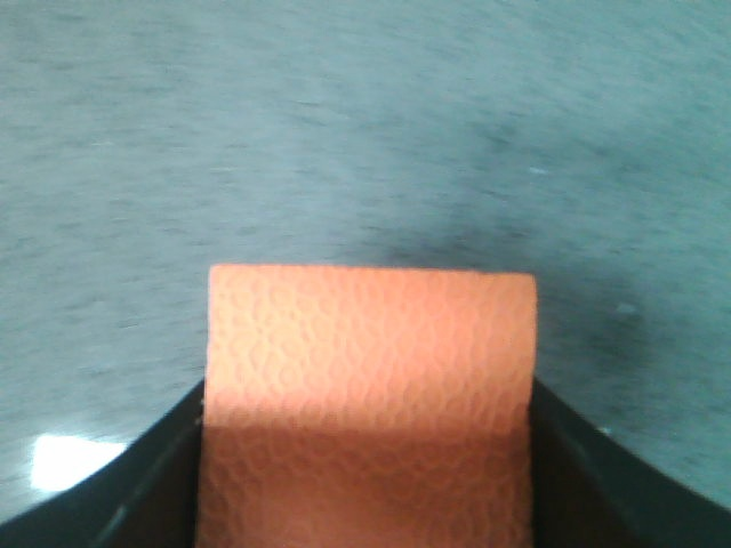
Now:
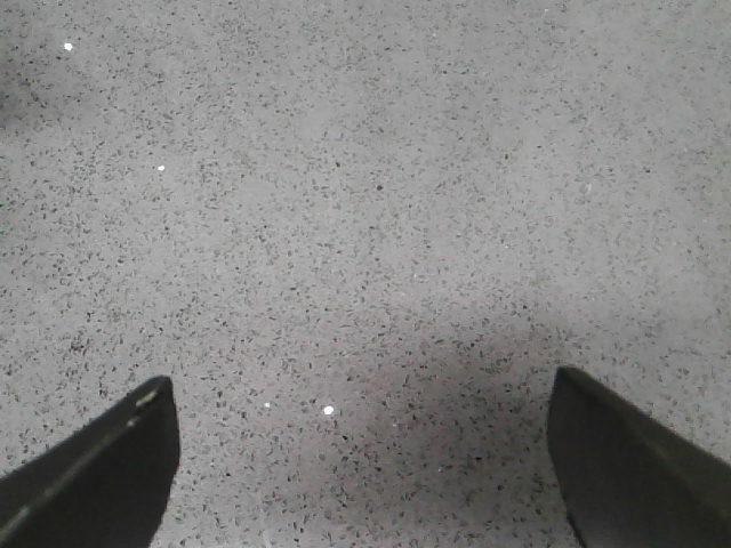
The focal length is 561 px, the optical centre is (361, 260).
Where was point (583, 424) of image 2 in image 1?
on the gripper
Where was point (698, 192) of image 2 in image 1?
out of view
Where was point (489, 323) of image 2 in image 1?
out of view
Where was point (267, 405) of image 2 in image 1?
out of view
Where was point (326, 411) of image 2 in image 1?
out of view
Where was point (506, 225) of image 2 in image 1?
out of view
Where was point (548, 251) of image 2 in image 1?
out of view
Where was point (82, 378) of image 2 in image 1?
out of view
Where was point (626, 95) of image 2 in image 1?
out of view
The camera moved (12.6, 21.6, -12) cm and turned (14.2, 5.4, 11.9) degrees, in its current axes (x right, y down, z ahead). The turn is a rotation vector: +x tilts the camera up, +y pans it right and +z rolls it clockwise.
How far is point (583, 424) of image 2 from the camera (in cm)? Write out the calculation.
In image 1: it moves with the camera, so can't triangulate
Depth ≈ 10.1 cm
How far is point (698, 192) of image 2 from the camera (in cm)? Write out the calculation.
In image 1: out of view, so can't triangulate
Depth ≈ 30.9 cm
